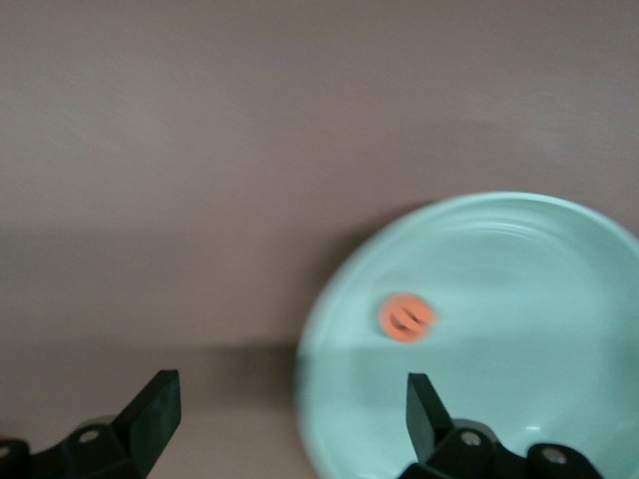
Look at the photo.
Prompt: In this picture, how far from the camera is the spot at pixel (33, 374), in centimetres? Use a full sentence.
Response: The z-distance from the camera to the spot at pixel (33, 374) is 21.4 centimetres.

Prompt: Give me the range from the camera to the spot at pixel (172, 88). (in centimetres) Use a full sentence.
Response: The range from the camera to the spot at pixel (172, 88) is 19.5 centimetres.

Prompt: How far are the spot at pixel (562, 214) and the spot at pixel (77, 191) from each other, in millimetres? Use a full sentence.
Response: As the crow flies, the spot at pixel (562, 214) to the spot at pixel (77, 191) is 247 millimetres.

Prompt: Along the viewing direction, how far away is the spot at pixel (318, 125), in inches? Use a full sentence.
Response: Looking through the camera, the spot at pixel (318, 125) is about 7.9 inches away.

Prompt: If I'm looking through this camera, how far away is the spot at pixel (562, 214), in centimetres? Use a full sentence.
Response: The spot at pixel (562, 214) has a depth from the camera of 18.8 centimetres.

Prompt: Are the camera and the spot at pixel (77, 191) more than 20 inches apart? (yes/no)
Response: no

